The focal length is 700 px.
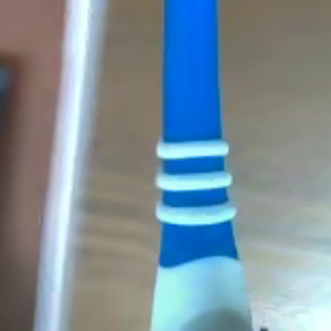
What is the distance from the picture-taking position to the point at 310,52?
261 mm

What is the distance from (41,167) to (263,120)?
0.089 meters

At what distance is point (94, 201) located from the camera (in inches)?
10.99

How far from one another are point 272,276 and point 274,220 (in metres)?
0.025

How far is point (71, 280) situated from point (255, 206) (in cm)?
8.2

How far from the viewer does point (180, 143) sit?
0.285ft

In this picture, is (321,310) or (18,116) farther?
(321,310)

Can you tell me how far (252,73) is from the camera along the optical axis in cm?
26.4

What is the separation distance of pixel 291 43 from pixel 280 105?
0.080 ft

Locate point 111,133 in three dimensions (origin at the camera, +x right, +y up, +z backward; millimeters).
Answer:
(-21, 13, -270)

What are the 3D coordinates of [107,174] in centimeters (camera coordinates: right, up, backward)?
(-2.3, -0.3, -27.6)

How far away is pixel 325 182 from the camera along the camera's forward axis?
0.913ft

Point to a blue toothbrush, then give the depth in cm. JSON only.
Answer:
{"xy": [188, 208], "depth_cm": 8.7}

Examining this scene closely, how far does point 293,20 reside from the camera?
0.844ft

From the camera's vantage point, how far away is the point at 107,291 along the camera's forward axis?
0.292 m

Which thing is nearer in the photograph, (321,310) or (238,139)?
(238,139)

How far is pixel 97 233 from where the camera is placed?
0.284 metres
